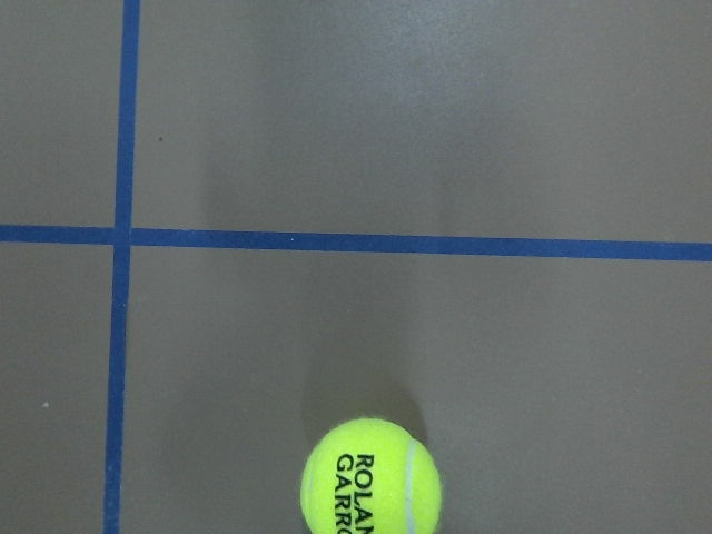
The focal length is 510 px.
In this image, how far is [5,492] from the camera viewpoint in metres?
0.29

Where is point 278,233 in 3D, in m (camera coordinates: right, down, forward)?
(-0.043, -0.018, 0.284)

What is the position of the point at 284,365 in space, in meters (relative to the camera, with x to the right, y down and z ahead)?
(-0.040, 0.055, 0.282)

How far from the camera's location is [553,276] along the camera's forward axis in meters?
0.28

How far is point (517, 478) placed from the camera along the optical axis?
0.28 metres

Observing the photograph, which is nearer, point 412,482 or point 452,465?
point 412,482

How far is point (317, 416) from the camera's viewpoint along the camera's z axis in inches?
11.07

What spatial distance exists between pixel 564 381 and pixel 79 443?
270 mm

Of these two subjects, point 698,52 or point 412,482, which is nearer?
point 412,482

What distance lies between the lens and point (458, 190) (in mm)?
280

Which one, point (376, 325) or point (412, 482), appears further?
point (376, 325)

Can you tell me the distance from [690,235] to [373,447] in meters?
0.20

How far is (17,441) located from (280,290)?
172 mm

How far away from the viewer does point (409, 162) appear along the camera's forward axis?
282 mm

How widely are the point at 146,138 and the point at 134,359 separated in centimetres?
12.4

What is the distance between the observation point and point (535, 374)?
27.8 cm

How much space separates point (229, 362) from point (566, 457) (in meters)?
0.19

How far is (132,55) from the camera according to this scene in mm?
289

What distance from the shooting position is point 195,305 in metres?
0.28

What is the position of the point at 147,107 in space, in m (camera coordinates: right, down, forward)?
(-0.117, -0.089, 0.288)

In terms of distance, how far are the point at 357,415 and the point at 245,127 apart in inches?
6.72
